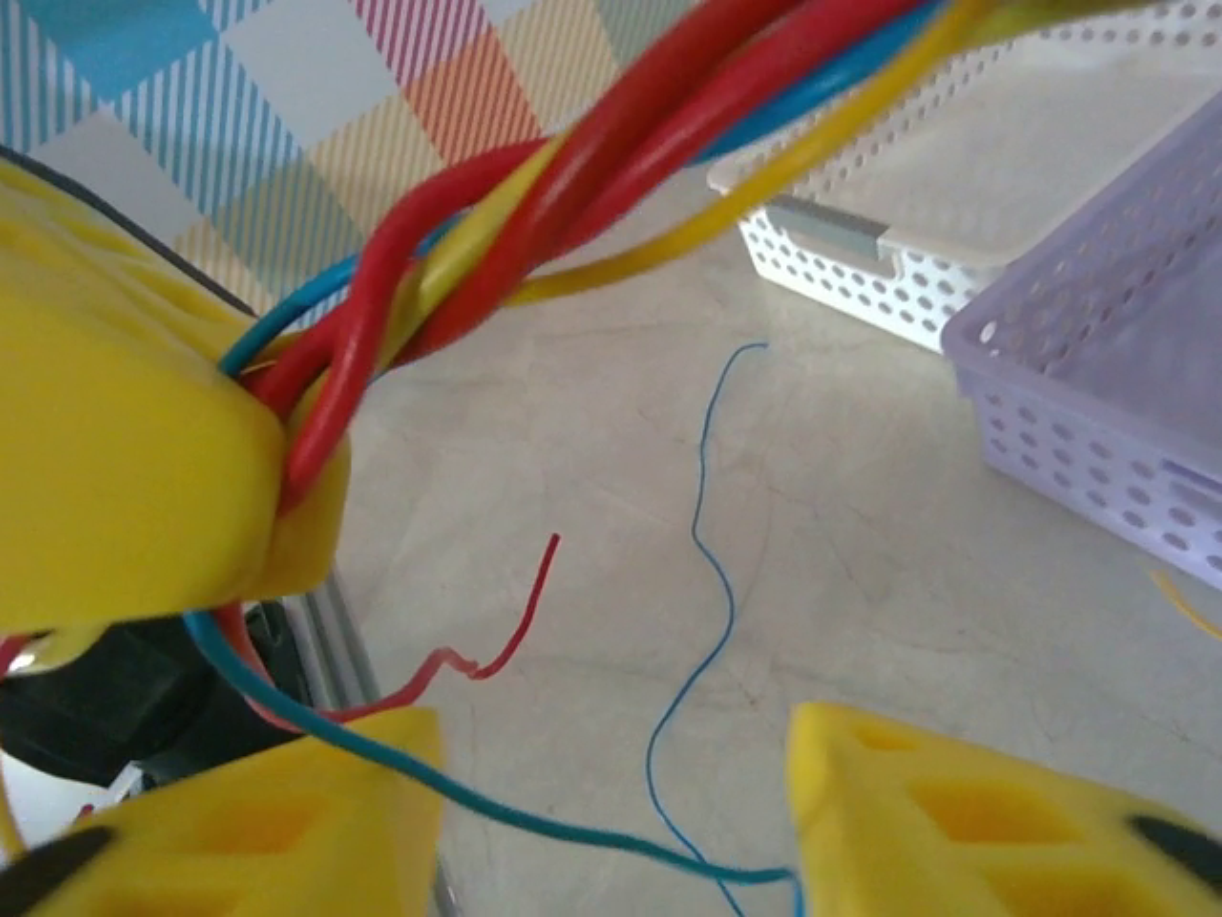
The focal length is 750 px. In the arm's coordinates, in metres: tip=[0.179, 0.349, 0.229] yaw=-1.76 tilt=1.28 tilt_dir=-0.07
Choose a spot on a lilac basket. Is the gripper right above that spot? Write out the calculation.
Lilac basket: at (1127, 421)
Spot straight below the gripper: (614, 744)
Gap right in the image ≈ 0.131 m
Gap up in the image ≈ 0.140 m
Image right, in the arm's axes = (cos(yaw), sin(yaw)) = (cos(-1.76), sin(-1.76)) = (-0.188, -0.982)
Image up, in the arm's axes = (-sin(yaw), cos(yaw)) = (0.982, -0.188)
Move = gap right × image right + gap up × image up = 0.131 × (-0.188, -0.982) + 0.140 × (0.982, -0.188) = (0.113, -0.155) m
Target = tip + move = (0.179, 0.349) + (0.113, -0.155) = (0.292, 0.194) m
Length of the move = √(0.113² + (-0.155)²) = 0.192 m
Lined up (within 0.02 m)? 0.192 ≥ 0.02, so no
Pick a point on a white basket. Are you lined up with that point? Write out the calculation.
White basket: at (896, 249)
Spot straight below the gripper: (614, 744)
Gap right in the image ≈ 0.096 m
Gap up in the image ≈ 0.278 m
Image right, in the arm's axes = (cos(yaw), sin(yaw)) = (cos(-1.76), sin(-1.76)) = (-0.188, -0.982)
Image up, in the arm's axes = (-sin(yaw), cos(yaw)) = (0.982, -0.188)
Move = gap right × image right + gap up × image up = 0.096 × (-0.188, -0.982) + 0.278 × (0.982, -0.188) = (0.255, -0.147) m
Target = tip + move = (0.179, 0.349) + (0.255, -0.147) = (0.434, 0.202) m
Length of the move = √(0.255² + (-0.147)²) = 0.294 m
Lined up (within 0.02 m)? 0.294 ≥ 0.02, so no
